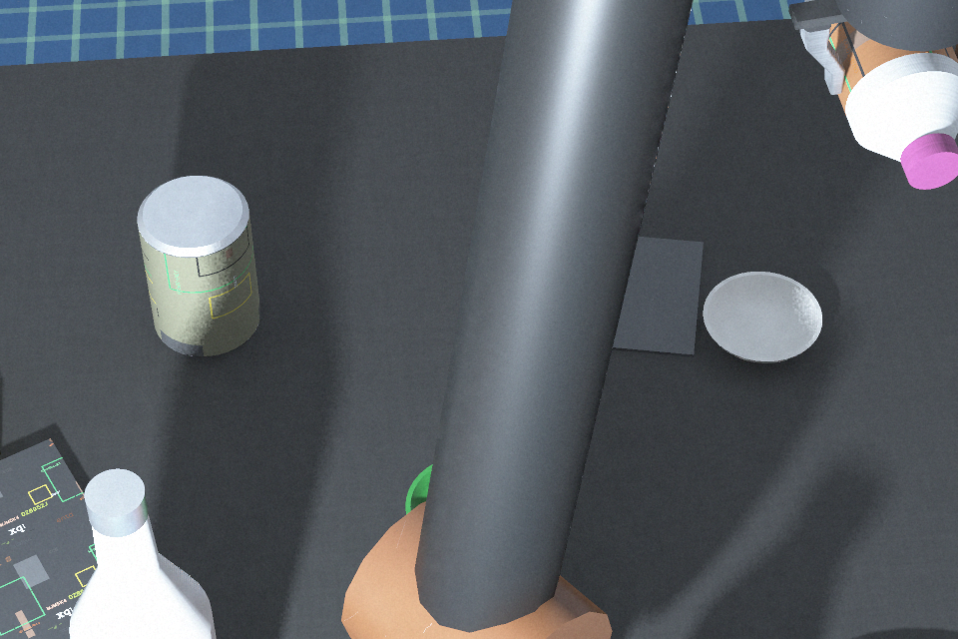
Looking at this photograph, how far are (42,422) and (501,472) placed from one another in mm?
537

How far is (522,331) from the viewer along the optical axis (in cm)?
109.0

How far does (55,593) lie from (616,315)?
52.9 centimetres

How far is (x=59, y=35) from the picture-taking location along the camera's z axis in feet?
9.580

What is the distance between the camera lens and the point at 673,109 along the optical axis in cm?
178.4

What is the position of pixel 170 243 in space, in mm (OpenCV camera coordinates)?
(-202, -50, 1548)

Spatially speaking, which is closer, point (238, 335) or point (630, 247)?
point (630, 247)

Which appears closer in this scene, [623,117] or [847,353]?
[623,117]

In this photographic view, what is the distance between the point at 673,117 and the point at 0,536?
1.966ft

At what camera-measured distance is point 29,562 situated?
4.914 feet

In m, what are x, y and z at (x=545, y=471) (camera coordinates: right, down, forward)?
(0.032, 0.074, 1.151)

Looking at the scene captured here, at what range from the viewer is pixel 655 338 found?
5.357 ft

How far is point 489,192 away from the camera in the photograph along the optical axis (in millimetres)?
1064

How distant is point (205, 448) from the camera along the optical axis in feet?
5.171

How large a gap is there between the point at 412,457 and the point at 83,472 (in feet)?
0.713

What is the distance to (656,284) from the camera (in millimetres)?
1666

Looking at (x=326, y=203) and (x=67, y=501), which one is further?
(x=326, y=203)
